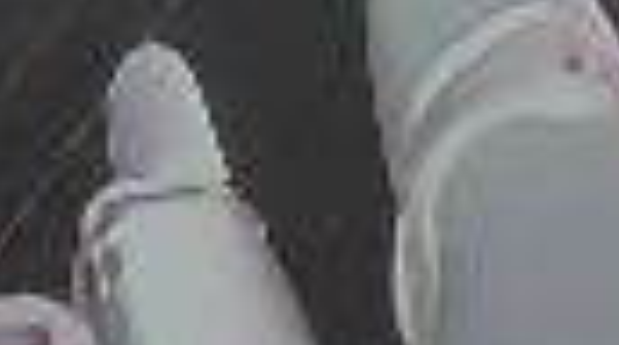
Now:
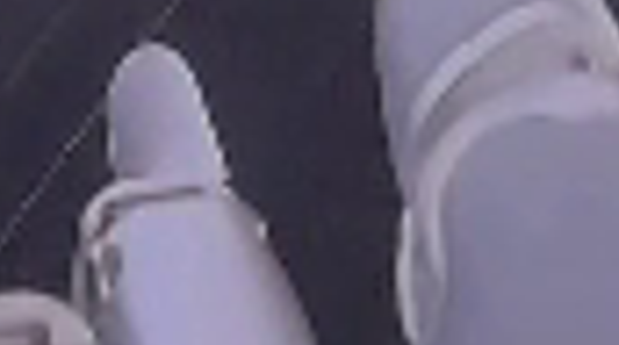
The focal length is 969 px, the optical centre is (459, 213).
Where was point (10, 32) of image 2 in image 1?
[8, 36]
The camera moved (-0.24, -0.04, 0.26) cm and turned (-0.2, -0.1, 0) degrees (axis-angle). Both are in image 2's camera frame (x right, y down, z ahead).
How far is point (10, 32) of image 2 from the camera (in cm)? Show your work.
Match in image 1: (8, 36)
Lens distortion: too large to triangulate
Estimated depth ≈ 75.1 cm
